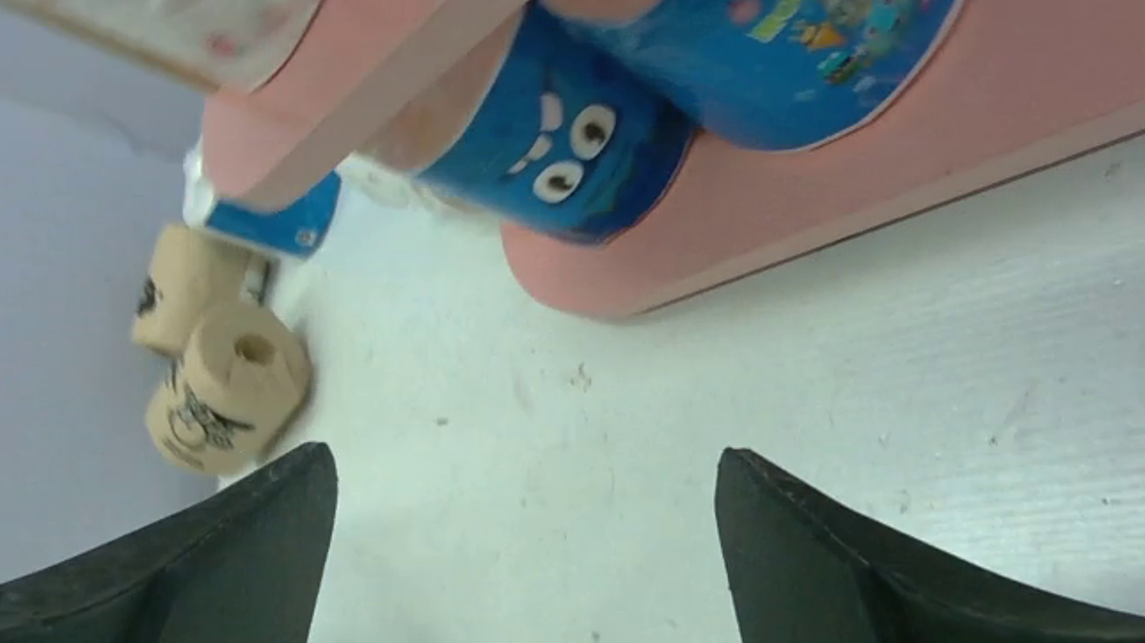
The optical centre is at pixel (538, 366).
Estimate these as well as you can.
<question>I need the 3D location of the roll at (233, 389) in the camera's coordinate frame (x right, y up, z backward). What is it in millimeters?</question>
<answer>-238, -18, -600</answer>
